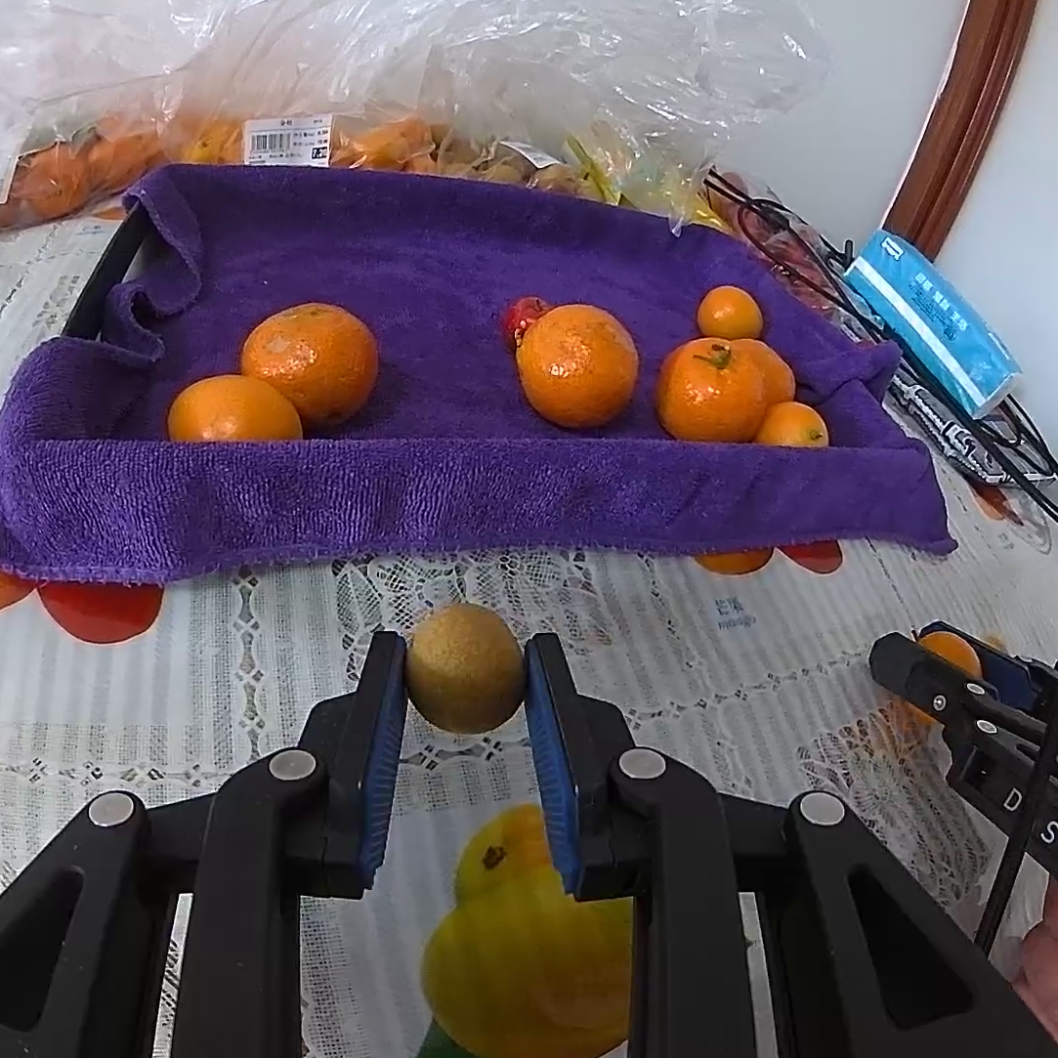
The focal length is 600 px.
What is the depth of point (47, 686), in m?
0.12
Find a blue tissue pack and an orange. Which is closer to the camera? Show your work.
Blue tissue pack: at (943, 332), depth: about 32.4 cm
Orange: at (573, 355), depth: about 18.8 cm
Depths: 18.8 < 32.4
Closer to the camera: orange
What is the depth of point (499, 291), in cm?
27.2
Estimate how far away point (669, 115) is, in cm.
25.3
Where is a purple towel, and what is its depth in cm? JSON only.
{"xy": [444, 460], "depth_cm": 14.4}
